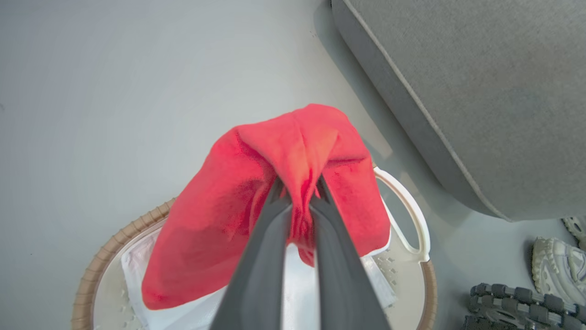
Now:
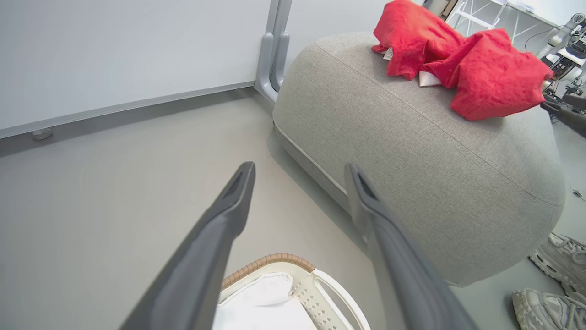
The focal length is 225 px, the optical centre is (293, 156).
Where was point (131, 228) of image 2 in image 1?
[149, 89]
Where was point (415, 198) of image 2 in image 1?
[516, 111]
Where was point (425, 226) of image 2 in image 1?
[512, 149]
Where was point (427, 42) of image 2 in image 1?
out of view
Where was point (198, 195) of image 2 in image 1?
[228, 67]
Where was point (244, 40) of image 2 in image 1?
out of view
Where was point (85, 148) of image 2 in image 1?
out of view
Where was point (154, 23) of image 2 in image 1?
out of view
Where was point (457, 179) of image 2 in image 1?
out of view
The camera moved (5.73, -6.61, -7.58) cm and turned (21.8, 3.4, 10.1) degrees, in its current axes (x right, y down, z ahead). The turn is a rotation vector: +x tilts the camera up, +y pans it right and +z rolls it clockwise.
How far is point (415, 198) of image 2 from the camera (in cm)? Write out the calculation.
Match in image 1: (516, 111)
Lens distortion: too large to triangulate
Depth: about 37.9 cm
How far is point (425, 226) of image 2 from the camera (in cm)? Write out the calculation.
Match in image 1: (512, 149)
Lens distortion: too large to triangulate
Depth: about 38.2 cm
